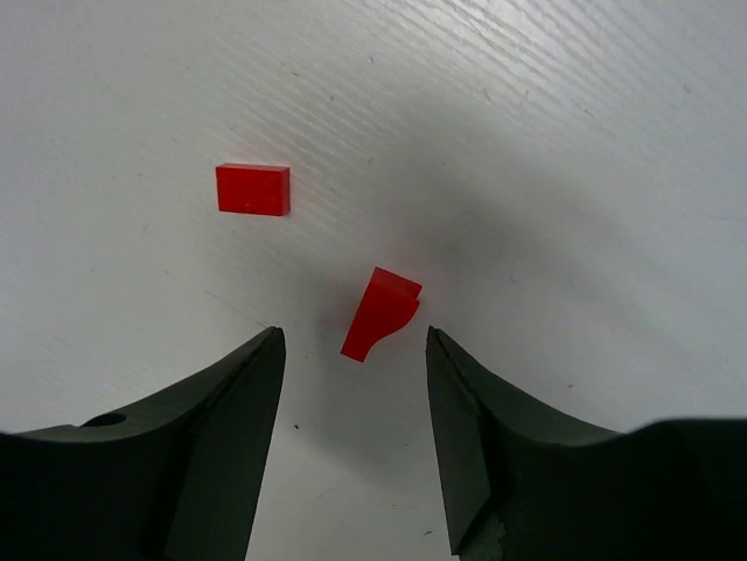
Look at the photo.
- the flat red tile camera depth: 0.16 metres
